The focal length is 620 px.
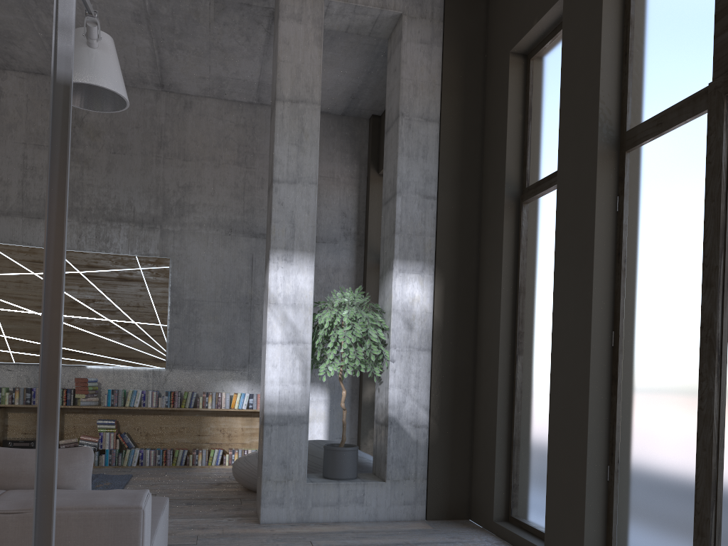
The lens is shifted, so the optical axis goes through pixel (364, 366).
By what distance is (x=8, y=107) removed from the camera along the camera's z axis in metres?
8.10

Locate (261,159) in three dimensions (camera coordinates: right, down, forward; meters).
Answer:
(-1.46, -2.95, 8.88)

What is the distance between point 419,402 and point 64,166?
4234 millimetres

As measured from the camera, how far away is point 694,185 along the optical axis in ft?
11.8

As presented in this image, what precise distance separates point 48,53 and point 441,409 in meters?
6.48

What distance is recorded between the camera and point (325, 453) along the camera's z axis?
5.88m

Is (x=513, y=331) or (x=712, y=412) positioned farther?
(x=513, y=331)

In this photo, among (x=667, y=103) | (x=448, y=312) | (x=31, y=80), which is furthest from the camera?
(x=31, y=80)

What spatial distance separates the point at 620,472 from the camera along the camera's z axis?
4.15 meters

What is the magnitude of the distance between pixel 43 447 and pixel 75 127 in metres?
7.70

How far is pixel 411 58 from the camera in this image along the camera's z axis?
5841 mm

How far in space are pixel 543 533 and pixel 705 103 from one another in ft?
10.5

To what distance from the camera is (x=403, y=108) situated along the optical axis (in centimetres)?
582

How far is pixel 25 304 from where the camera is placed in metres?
8.04

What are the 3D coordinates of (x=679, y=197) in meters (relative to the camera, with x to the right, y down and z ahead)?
(1.88, -1.01, 3.71)

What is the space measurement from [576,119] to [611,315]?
1.44 m

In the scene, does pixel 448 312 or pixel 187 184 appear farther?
pixel 187 184

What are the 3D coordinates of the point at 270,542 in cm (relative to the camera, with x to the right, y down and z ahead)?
(-74, 140, 496)

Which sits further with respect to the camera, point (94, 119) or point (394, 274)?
point (94, 119)

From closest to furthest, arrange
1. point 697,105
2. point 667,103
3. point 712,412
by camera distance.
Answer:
point 712,412, point 697,105, point 667,103

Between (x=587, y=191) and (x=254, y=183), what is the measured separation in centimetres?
570

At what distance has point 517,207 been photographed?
5552 millimetres

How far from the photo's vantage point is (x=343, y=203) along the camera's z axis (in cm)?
916
